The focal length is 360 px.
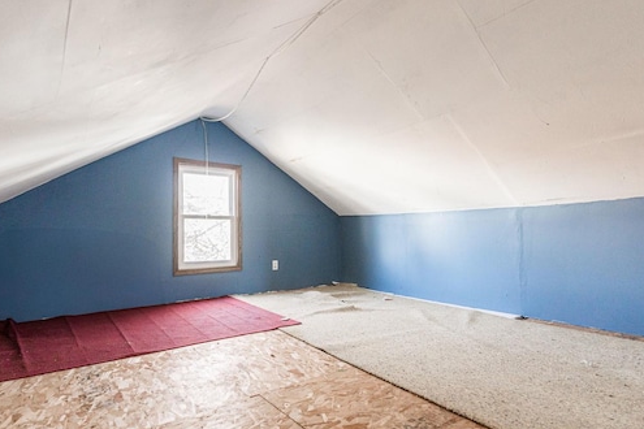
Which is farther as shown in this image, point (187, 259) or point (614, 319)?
point (187, 259)

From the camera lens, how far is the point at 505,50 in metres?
2.08

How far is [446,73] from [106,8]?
2.04 m

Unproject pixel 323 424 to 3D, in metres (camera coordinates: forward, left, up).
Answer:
(1.57, 0.00, -0.90)

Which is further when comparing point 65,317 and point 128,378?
point 65,317

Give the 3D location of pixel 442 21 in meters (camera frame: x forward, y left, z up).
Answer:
(2.09, -0.68, 1.09)

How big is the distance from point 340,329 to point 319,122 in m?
1.89

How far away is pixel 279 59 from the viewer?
9.31 feet

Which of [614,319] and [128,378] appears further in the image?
[614,319]

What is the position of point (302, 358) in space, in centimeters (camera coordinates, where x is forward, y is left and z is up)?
(239, 13, -94)

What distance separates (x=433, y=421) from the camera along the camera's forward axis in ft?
5.31

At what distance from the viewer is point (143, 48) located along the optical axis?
1.21 metres

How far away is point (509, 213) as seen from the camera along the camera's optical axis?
355cm

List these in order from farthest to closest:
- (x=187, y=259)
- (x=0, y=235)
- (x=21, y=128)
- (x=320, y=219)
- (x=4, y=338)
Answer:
1. (x=320, y=219)
2. (x=187, y=259)
3. (x=0, y=235)
4. (x=4, y=338)
5. (x=21, y=128)

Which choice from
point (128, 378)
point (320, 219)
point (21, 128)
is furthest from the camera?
point (320, 219)

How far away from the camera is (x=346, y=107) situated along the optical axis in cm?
309

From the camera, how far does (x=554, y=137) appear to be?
2502 mm

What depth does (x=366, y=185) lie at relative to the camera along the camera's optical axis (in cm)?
423

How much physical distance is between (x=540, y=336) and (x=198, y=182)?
12.4ft

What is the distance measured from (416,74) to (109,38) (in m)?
1.97

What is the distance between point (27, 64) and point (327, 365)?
206 cm

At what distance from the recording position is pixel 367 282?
5044 millimetres

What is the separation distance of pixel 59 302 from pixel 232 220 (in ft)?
6.55
